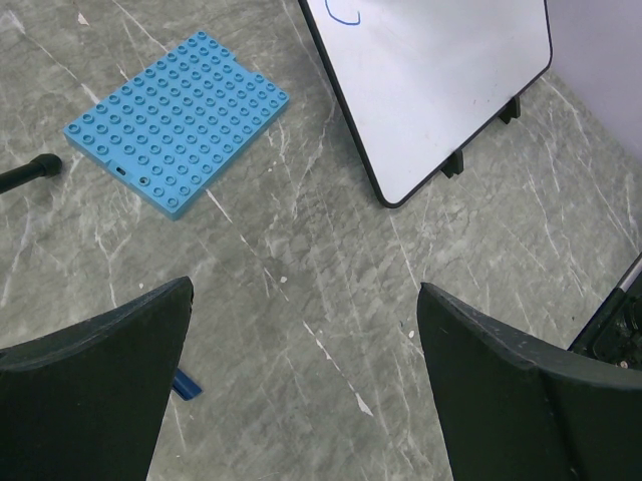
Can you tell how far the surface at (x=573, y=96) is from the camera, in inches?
24.9 in
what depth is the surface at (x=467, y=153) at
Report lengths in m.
0.516 m
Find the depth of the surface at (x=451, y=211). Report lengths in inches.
18.6 in
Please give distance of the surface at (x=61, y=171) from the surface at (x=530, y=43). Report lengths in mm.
618 mm
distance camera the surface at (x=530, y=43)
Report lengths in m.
0.559 m
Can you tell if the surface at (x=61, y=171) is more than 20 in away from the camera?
no
